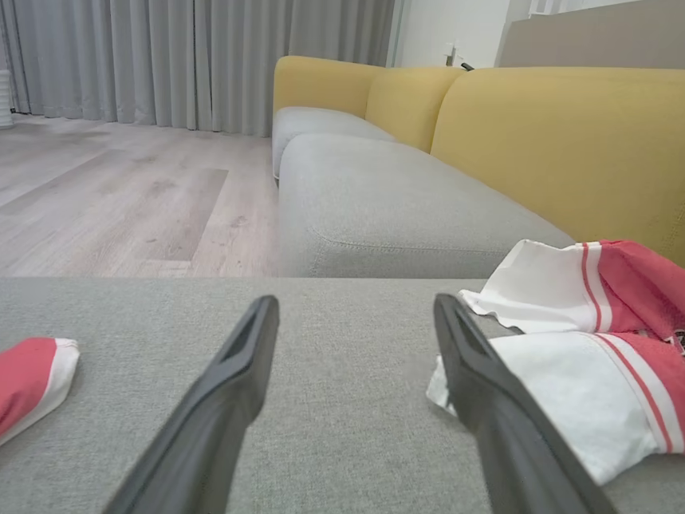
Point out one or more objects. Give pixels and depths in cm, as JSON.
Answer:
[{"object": "white wall", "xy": [456, 12], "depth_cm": 215.0}]

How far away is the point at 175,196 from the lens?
1.74 m

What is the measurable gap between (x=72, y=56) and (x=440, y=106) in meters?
3.03

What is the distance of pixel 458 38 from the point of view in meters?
2.11

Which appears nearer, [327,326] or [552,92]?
[327,326]

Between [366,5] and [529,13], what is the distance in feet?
6.60

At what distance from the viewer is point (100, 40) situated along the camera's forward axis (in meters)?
3.05

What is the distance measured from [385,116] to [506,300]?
80.50 inches

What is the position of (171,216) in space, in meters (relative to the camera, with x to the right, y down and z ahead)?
(-0.651, -0.152, 1.504)

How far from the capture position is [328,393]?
0.777 feet

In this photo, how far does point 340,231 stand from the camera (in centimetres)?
63.0

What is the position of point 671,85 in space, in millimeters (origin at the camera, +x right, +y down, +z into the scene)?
(588, -307, 670)

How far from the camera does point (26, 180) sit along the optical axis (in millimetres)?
1693

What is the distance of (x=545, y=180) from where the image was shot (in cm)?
92.3

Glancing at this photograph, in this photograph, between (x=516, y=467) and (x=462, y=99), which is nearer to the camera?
(x=516, y=467)

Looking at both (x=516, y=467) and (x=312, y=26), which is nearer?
(x=516, y=467)

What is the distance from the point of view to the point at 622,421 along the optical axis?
0.660 ft

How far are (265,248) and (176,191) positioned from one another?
70.0 centimetres
